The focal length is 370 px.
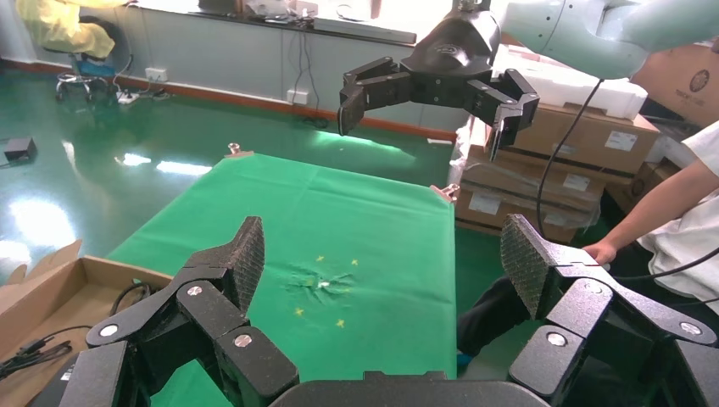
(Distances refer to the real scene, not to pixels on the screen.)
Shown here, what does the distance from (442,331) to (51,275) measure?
570mm

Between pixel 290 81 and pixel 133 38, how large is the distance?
1.36 meters

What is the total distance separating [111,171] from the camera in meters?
2.15

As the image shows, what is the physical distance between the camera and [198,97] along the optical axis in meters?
3.16

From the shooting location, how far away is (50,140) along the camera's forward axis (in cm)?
238.7

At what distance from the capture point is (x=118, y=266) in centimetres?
54.5

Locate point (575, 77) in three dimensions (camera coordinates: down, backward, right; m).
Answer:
(-0.559, -1.566, 0.919)

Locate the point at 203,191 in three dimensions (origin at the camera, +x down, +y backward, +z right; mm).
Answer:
(-38, -823, -352)

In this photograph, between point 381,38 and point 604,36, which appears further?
point 381,38

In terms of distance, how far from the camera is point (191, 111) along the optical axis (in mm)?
2939

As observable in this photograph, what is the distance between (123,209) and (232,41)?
164.3 cm

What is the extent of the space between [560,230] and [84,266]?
1.85m

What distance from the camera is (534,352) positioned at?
8.1cm

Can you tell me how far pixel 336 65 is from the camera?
2.79 meters

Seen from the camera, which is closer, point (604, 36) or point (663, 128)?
point (604, 36)

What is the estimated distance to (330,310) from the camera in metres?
0.58

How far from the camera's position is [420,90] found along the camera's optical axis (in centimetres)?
33.2

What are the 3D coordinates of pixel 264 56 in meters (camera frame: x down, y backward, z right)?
(-1.184, -2.867, -0.745)

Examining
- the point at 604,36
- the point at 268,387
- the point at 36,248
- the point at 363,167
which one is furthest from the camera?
the point at 363,167

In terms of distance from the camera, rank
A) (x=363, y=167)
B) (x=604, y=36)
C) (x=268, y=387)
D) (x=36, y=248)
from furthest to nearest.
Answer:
(x=363, y=167)
(x=36, y=248)
(x=604, y=36)
(x=268, y=387)

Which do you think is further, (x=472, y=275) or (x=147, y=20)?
(x=147, y=20)

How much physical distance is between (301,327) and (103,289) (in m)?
0.31

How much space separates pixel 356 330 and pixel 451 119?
8.494 ft
